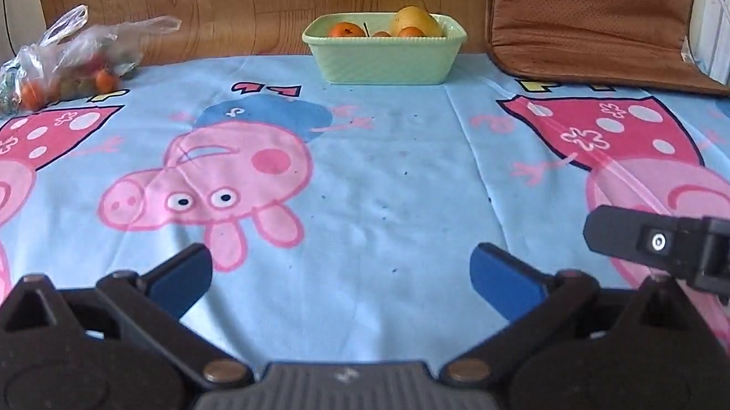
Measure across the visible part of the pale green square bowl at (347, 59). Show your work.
True size ≈ 15.2 cm
Edges: (309, 47), (459, 49)
Size in the image = √((459 − 309)² + (49 − 47)²) = 150 px
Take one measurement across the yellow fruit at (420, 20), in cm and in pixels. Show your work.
True size ≈ 5.5 cm
Edges: (392, 20), (437, 21)
Size in the image = √((437 − 392)² + (21 − 20)²) = 45 px
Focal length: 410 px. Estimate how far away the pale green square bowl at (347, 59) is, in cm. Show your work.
Distance from the camera = focal length × true size / size in the image = 410 × 15.2 / 150 = 41.5 cm
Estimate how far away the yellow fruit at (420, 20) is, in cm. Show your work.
Distance from the camera = focal length × true size / size in the image = 410 × 5.5 / 45 = 50.1 cm
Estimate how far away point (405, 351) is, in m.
0.168
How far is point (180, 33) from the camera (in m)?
0.567
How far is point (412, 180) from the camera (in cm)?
27.4
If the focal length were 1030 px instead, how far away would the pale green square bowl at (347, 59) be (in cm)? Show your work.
Distance from the camera = focal length × true size / size in the image = 1030 × 15.2 / 150 = 104.4 cm
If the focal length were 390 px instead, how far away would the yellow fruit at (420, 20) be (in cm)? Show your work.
Distance from the camera = focal length × true size / size in the image = 390 × 5.5 / 45 = 47.7 cm
